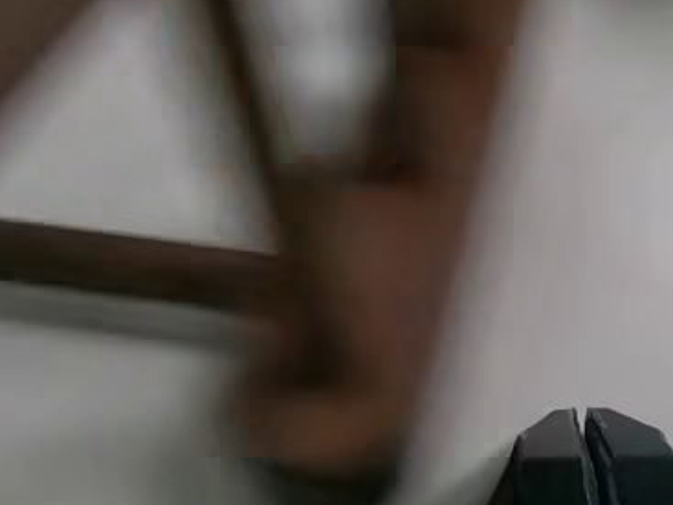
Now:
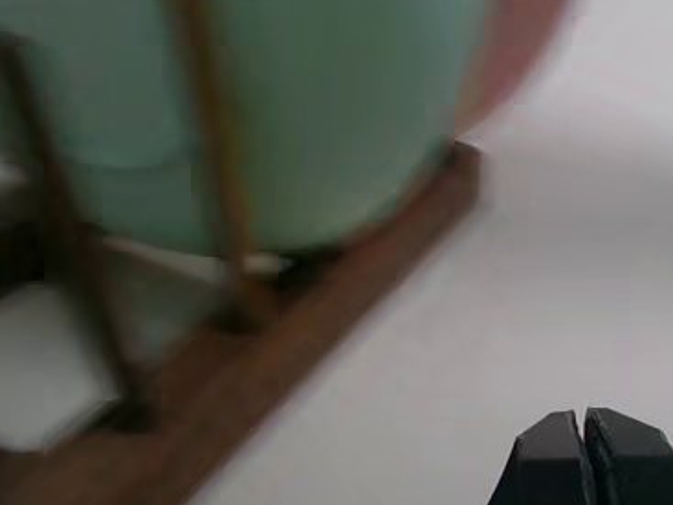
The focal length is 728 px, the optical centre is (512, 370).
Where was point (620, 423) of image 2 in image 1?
on the gripper
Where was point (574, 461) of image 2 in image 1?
on the gripper
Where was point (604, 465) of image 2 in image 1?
on the gripper
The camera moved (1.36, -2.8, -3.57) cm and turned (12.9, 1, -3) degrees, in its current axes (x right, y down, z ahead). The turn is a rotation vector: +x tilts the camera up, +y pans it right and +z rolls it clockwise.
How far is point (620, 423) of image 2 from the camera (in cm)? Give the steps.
In image 1: it moves with the camera, so can't triangulate
Depth by eye ≈ 9.0 cm
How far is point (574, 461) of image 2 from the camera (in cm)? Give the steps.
In image 1: it moves with the camera, so can't triangulate
Depth by eye ≈ 7.9 cm
